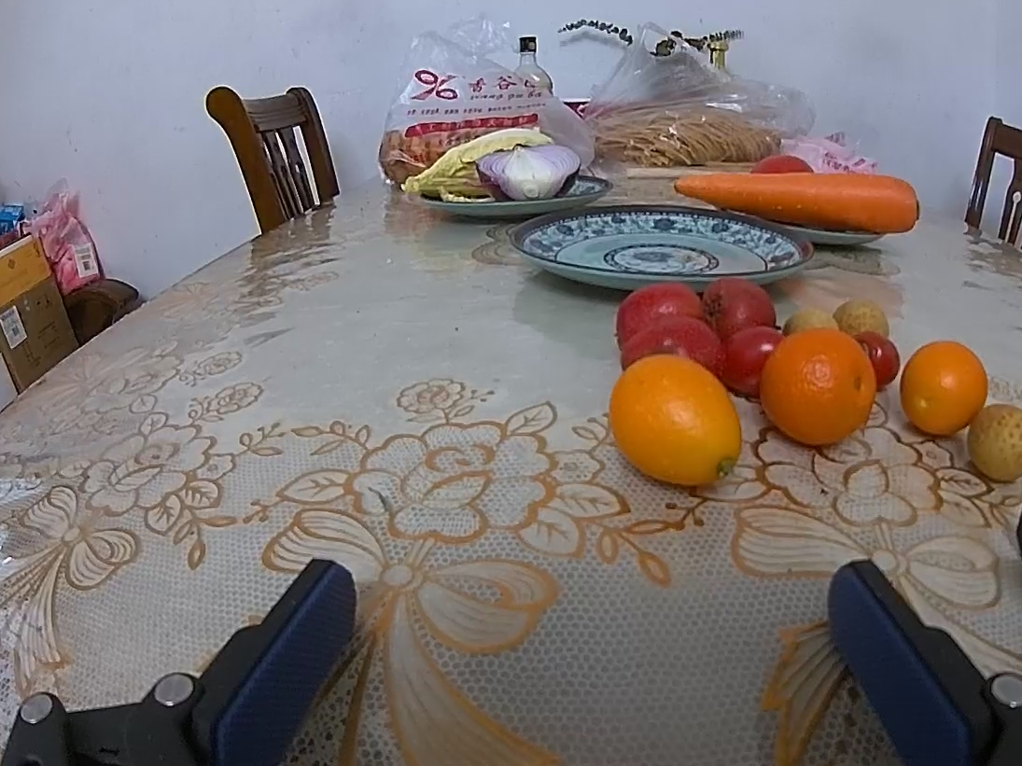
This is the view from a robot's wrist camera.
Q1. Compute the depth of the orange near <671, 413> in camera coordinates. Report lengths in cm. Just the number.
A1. 13.7

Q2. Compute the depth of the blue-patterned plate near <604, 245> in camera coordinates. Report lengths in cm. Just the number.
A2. 35.4

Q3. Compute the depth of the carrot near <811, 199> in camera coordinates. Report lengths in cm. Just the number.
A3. 37.0

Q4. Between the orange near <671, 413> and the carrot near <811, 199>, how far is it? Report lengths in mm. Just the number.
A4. 311

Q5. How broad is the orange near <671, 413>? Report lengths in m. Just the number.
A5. 0.033

